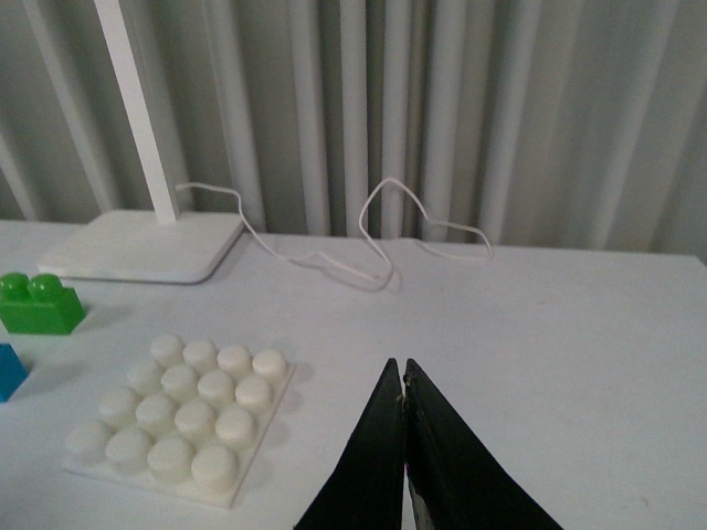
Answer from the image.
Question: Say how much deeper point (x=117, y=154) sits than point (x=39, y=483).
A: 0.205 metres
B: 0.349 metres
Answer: B

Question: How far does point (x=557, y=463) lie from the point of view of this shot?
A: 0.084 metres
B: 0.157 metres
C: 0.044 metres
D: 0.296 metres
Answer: D

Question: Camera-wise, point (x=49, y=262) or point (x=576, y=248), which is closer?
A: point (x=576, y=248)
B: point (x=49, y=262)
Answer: B

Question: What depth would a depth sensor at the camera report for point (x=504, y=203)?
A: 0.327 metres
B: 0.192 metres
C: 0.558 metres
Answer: C

